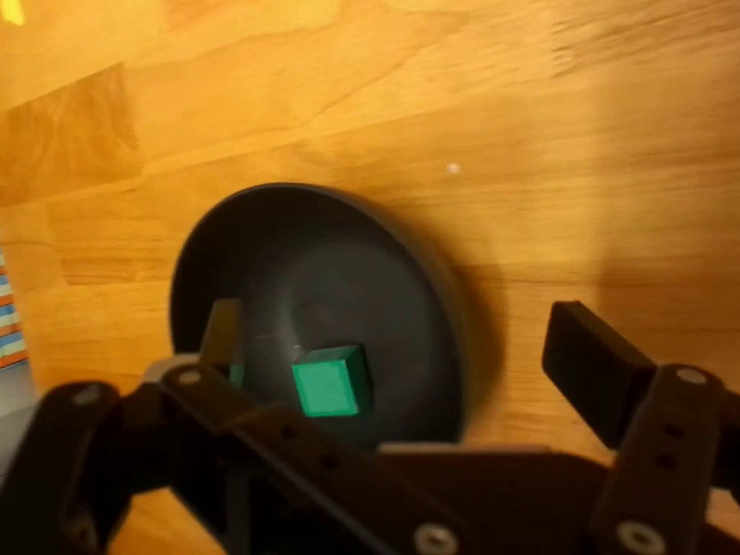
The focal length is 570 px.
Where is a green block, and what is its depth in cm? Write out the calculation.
Location: (328, 368)
Opposite edges: (297, 391), (367, 375)
Size in the image = √((367 - 297)² + (391 - 375)²) = 72 px
Real size ≈ 4.1 cm
Depth = focal length · real size / size in the image = 570 · 4.1 / 72 = 32.5 cm
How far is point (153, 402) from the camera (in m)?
0.112
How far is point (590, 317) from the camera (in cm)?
14.4
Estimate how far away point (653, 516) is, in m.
0.071
